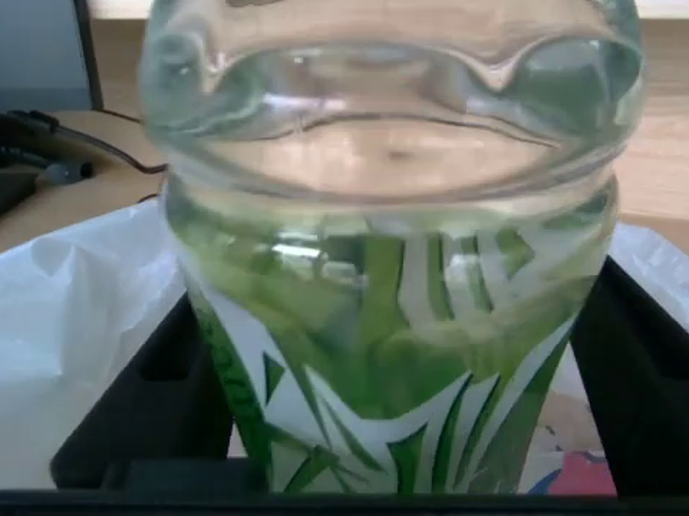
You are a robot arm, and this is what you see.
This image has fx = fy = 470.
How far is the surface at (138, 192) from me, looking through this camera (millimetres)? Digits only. 488
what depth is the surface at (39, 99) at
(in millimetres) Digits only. 365
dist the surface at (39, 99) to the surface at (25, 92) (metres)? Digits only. 0.01
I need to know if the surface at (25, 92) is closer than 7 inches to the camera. Nope
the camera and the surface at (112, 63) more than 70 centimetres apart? Nope
